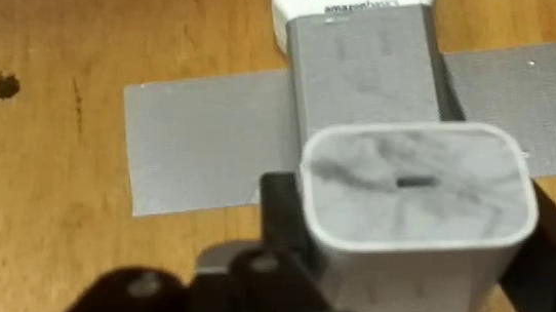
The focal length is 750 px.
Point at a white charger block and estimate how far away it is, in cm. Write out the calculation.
Position in the image: (418, 191)
Endpoints: (310, 233), (536, 223)
Size in the image = √((536 - 310)² + (233 - 223)²) = 226 px
True size ≈ 4.2 cm
Depth = focal length × true size / size in the image = 750 × 4.2 / 226 = 13.9 cm
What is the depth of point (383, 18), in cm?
22.2
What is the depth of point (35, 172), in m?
0.239
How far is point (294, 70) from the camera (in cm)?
22.0
